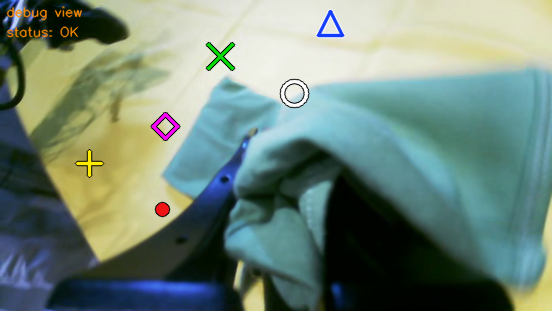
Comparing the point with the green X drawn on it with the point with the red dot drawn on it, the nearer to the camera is the point with the red dot drawn on it.
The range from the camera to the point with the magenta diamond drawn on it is 34cm.
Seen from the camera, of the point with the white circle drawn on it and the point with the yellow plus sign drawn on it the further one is the point with the yellow plus sign drawn on it.
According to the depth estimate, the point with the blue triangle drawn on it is 34cm from the camera.
